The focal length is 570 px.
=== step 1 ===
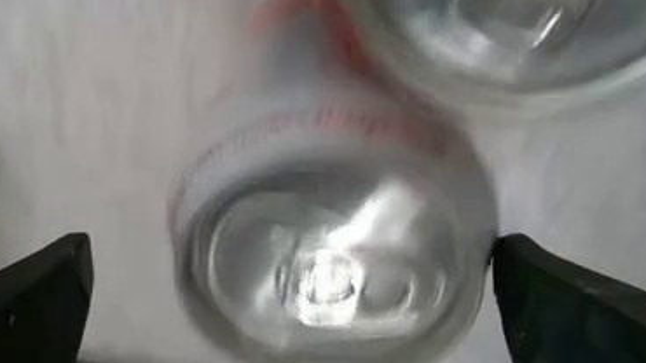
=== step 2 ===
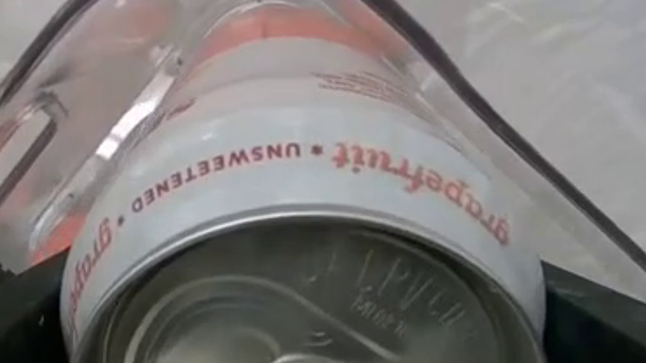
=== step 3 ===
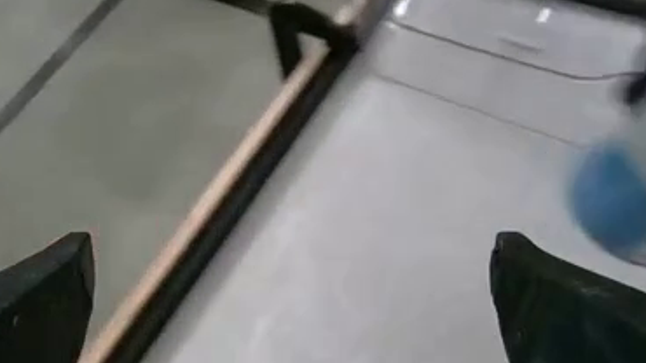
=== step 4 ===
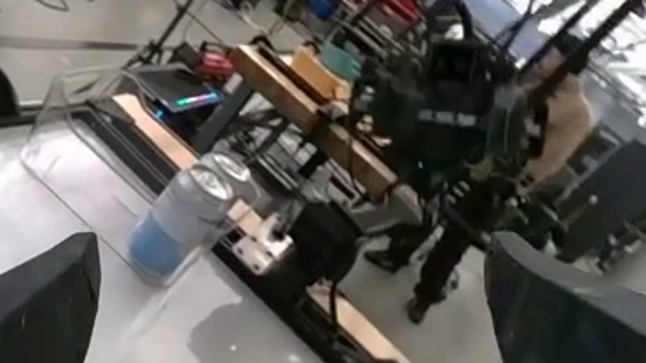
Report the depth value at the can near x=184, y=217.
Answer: 0.574 metres
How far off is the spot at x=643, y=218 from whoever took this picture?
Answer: 4.214 metres
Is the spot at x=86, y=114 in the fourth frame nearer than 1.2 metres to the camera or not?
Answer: yes
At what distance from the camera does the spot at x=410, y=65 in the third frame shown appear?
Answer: 0.528 metres
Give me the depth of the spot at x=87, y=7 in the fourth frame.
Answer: 3.435 metres
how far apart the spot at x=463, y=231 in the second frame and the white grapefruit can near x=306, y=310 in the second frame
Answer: 0.021 metres
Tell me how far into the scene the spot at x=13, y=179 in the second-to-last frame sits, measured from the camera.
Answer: 1.614 metres
